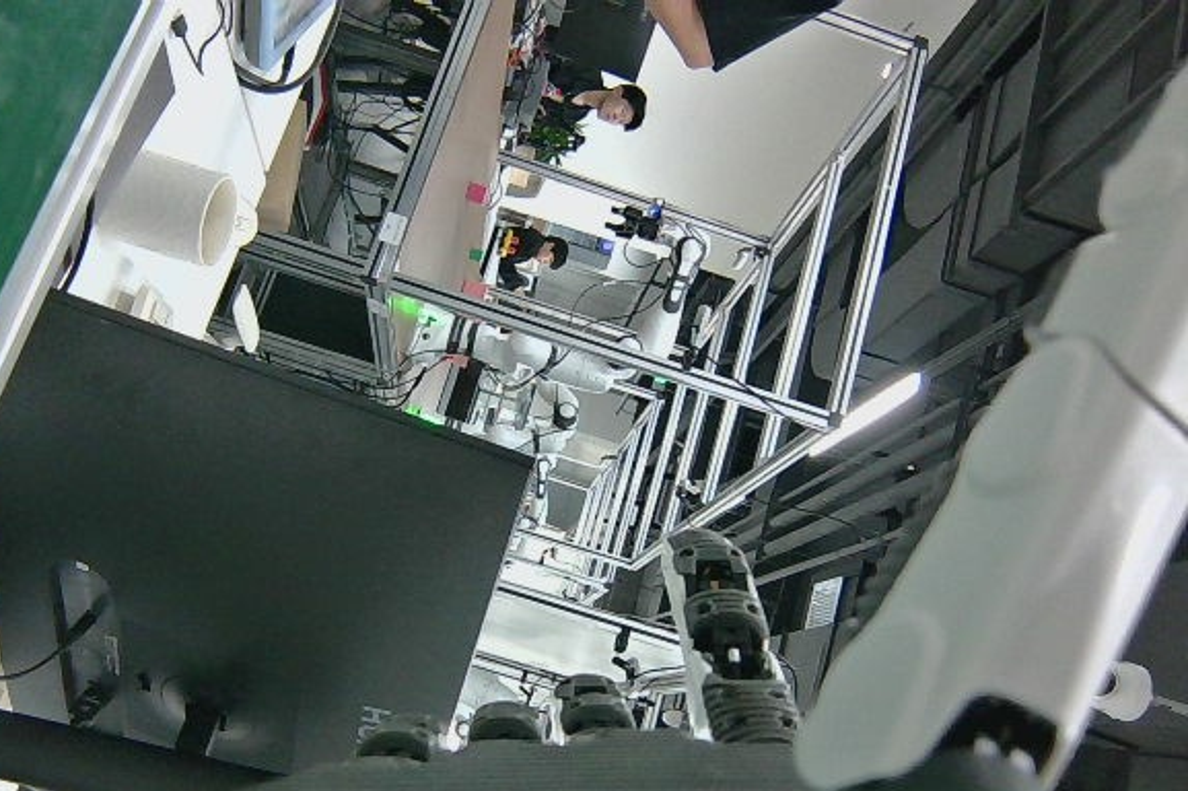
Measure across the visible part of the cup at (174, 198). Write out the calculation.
True size ≈ 7.8 cm
Endpoints: (158, 250), (185, 164)
Apparent size = √((185 − 158)² + (250 − 164)²) = 90 px
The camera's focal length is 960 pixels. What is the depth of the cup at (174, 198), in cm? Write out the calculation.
Distance = focal length × true size / apparent size = 960 × 7.8 / 90 = 83.2 cm
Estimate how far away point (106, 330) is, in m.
0.483
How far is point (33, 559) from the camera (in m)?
0.585
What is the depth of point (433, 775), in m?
0.100
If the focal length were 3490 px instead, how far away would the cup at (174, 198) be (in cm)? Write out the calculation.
Distance = focal length × true size / apparent size = 3490 × 7.8 / 90 = 302.5 cm
